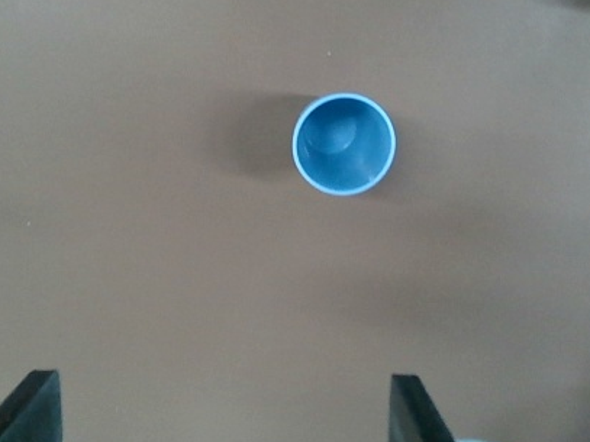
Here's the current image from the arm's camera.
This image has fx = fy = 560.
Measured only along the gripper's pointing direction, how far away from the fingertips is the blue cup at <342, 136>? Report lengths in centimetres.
About 37.3cm
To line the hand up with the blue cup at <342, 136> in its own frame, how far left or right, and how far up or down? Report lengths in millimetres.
85mm to the right, 61mm up
